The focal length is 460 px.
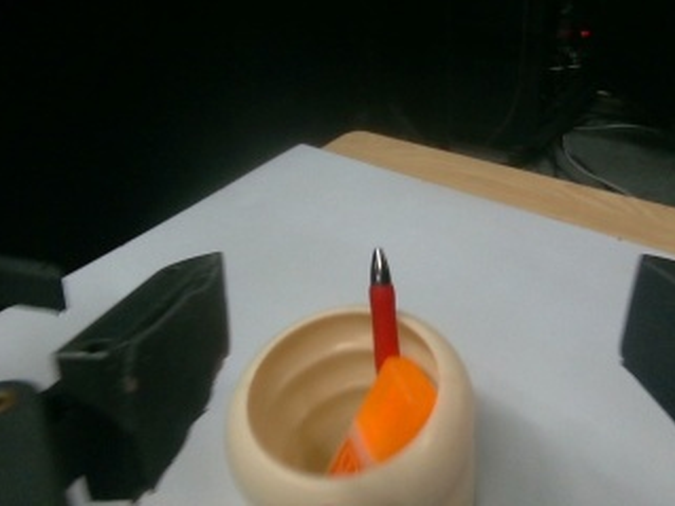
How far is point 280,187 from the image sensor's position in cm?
52.8

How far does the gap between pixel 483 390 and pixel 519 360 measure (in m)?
0.033

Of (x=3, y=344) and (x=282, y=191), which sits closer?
(x=3, y=344)

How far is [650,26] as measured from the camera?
1411 millimetres

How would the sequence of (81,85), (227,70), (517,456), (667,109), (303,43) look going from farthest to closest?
(667,109), (303,43), (227,70), (81,85), (517,456)

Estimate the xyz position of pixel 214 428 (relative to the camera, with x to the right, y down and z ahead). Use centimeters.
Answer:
(-7.6, 11.1, 29.8)

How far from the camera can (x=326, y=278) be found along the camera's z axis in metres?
0.391

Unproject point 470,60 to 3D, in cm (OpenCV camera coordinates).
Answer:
(40.8, -58.8, 136.9)

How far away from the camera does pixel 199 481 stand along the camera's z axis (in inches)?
10.72

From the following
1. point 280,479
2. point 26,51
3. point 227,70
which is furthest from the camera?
point 227,70

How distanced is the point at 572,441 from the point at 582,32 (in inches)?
77.55

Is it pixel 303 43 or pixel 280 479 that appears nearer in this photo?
pixel 280 479

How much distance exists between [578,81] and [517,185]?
1.542m

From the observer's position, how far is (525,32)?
48.88 inches

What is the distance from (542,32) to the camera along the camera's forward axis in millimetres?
1302

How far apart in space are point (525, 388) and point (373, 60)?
1421mm

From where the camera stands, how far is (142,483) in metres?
0.068

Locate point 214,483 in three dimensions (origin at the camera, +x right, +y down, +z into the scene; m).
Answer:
(-0.069, 0.132, 0.269)

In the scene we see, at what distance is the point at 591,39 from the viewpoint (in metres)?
1.749

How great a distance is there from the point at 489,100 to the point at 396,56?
1.083 ft

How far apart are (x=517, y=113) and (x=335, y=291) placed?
125.7 centimetres

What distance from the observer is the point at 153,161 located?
37.85 inches

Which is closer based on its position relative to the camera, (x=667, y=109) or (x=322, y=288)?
(x=322, y=288)
